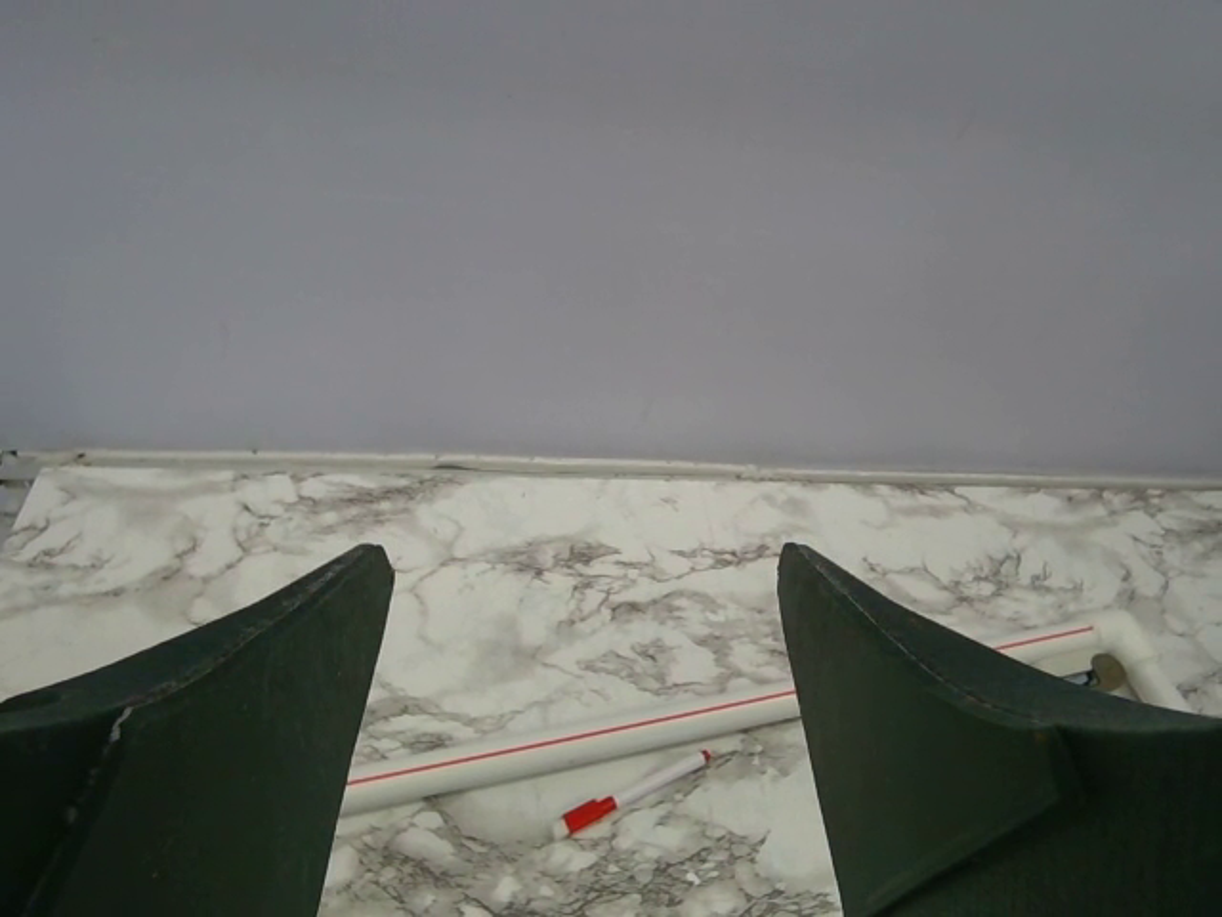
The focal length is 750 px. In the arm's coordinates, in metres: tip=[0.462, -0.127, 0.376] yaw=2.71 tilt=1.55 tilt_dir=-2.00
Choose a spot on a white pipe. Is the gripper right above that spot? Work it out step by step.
White pipe: at (499, 759)
Where the gripper would land: (501, 892)
Offset right in the image ≈ -0.009 m
Offset up in the image ≈ 0.073 m
Image right, in the arm's axes = (cos(yaw), sin(yaw)) = (cos(2.71), sin(2.71)) = (-0.908, 0.418)
Image up, in the arm's axes = (-sin(yaw), cos(yaw)) = (-0.418, -0.908)
Move = offset right * image right + offset up * image up = -0.009 * (-0.908, 0.418) + 0.073 * (-0.418, -0.908) = (-0.022, -0.070) m
New position = tip + move = (0.462, -0.127) + (-0.022, -0.070) = (0.440, -0.197) m
Length of the move = sqrt((-0.022)^2 + (-0.070)^2) = 0.073 m
Lined up (within 0.02 m)? 0.073 >= 0.02, so no
